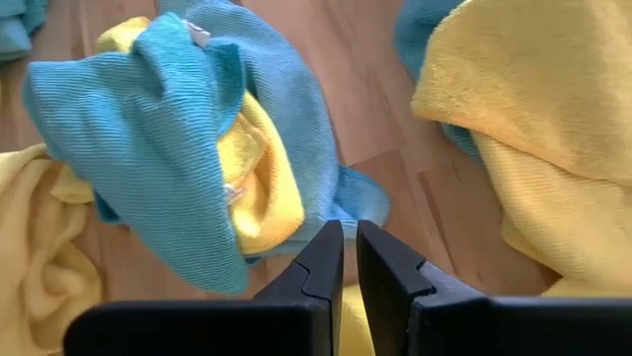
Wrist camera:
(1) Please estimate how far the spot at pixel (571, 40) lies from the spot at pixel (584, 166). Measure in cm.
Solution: 6.5 centimeters.
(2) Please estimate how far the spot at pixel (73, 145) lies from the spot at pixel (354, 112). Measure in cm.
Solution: 17.8 centimeters.
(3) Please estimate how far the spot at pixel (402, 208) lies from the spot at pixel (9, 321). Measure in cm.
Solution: 30.3 centimeters.
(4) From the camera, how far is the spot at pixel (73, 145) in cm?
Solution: 18.3 centimeters.
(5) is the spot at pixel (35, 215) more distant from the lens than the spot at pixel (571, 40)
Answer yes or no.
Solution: Yes.
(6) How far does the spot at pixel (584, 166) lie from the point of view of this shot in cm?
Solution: 16.5 centimeters.
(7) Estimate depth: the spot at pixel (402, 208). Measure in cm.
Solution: 21.6 centimeters.
